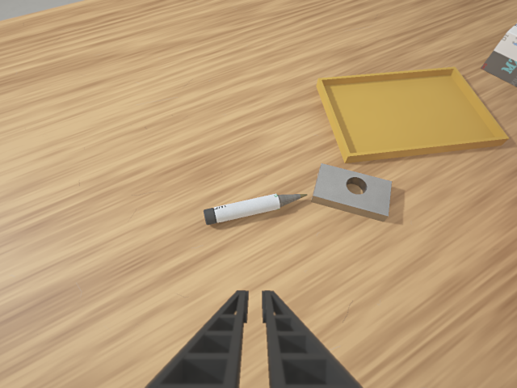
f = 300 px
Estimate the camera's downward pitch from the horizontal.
59°
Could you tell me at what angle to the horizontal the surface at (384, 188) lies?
0°
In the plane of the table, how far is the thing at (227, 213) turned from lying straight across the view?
15°
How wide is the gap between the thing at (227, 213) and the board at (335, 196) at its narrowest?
5 mm
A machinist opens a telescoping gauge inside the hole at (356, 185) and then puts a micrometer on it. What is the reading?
21 mm
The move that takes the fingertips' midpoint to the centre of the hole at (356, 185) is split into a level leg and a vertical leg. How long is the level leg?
166 mm
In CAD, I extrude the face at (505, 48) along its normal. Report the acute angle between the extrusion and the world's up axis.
90°
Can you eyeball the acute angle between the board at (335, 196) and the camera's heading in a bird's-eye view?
75°
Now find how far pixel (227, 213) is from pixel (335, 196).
105 mm
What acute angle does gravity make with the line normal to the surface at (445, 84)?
0°
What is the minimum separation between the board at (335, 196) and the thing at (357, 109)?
17 mm
